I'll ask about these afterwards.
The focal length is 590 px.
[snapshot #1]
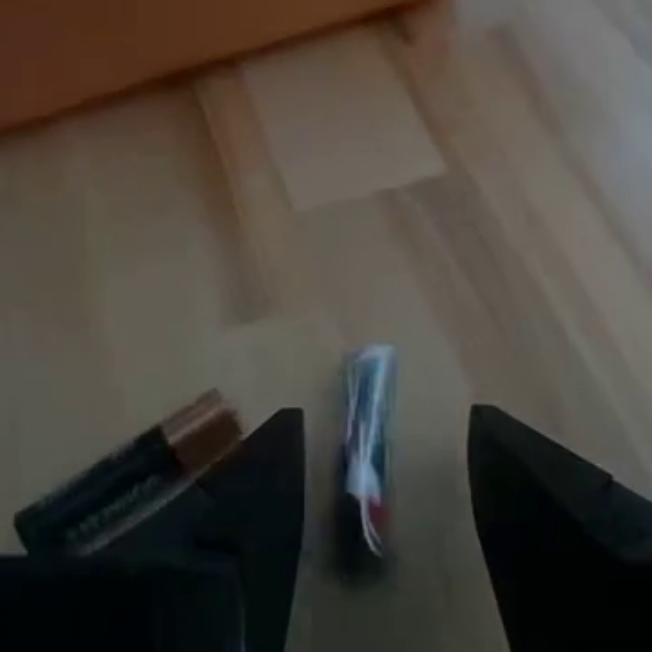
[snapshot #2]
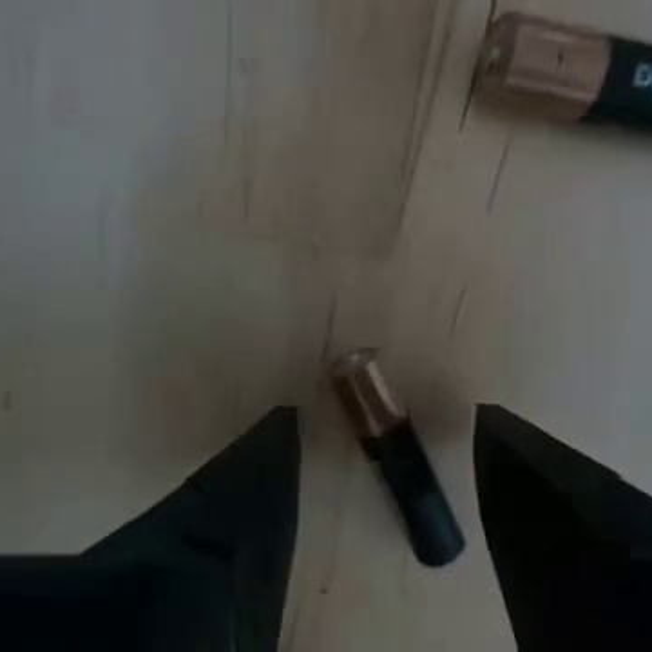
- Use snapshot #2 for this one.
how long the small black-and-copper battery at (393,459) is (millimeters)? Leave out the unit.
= 45
